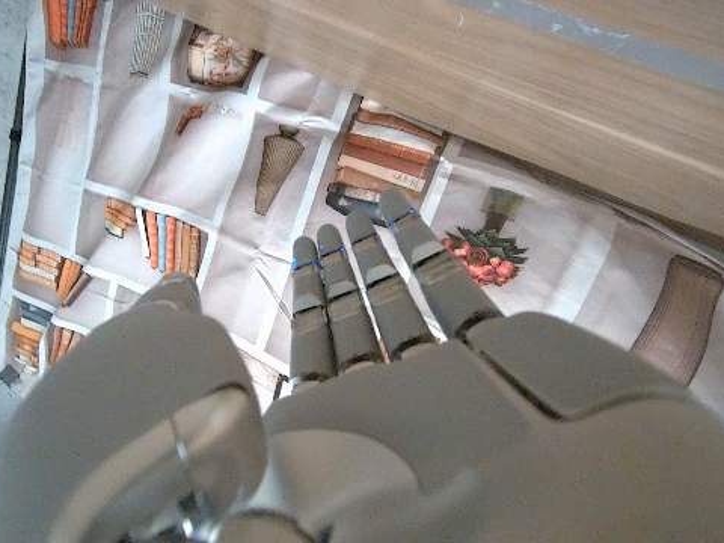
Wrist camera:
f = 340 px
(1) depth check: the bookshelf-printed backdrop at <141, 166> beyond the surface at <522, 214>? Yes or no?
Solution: yes
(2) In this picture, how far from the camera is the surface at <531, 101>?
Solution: about 31.6 cm
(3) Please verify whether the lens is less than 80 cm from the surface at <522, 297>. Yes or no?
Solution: yes
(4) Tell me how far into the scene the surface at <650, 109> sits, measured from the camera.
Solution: about 26.2 cm
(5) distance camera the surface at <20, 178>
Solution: about 67.1 cm
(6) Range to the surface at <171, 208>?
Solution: about 56.5 cm
